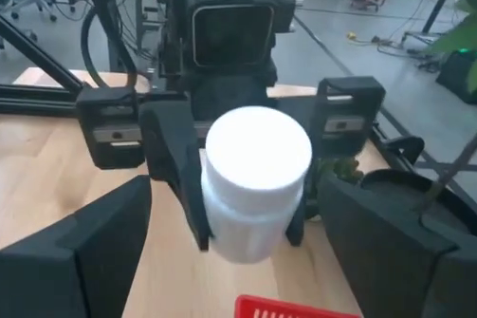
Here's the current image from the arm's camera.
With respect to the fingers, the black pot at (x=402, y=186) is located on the right.
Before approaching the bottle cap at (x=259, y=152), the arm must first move 0.7 centimetres to the right and 1.8 centimetres up.
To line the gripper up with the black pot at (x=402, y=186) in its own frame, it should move 21.6 centimetres to the right and 11.1 centimetres down.
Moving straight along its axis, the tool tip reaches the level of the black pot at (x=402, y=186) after 21.8 centimetres.
